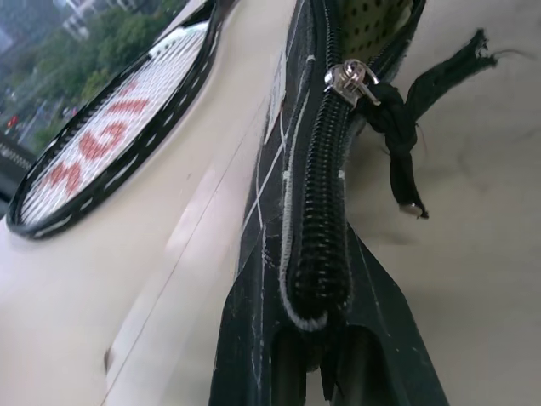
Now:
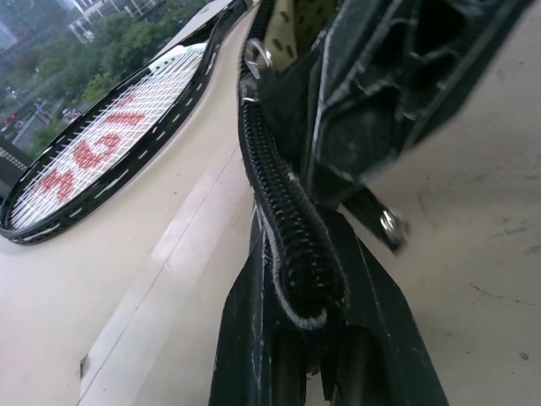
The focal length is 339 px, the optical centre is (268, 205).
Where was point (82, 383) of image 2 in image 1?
[107, 377]
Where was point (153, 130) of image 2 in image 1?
[159, 115]
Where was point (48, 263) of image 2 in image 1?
[62, 258]
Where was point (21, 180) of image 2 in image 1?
[28, 176]
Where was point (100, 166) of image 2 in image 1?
[107, 155]
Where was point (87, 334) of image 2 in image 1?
[108, 327]
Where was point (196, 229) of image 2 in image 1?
[214, 211]
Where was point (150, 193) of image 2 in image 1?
[162, 179]
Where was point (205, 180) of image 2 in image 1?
[219, 161]
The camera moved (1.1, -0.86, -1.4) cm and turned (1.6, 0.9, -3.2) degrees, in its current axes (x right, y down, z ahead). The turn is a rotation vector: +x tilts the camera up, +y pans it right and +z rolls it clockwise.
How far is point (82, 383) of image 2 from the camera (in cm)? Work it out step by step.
Match in image 1: (107, 377)
Lens distortion: small
With the camera's turn undone = (107, 377) rotated by (-1.6, -0.9, 3.2) degrees = (88, 381)
Shift in x = 88 - 82 = 6 px, too small to triangulate
Depth by eye ~ 18.6 cm
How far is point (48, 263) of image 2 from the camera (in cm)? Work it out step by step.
Match in image 1: (62, 258)
Lens distortion: small
With the camera's turn undone = (62, 258) rotated by (-1.6, -0.9, 3.2) degrees = (51, 256)
Shift in y = 256 - 263 = -7 px, too small to triangulate
Depth by eye ~ 30.3 cm
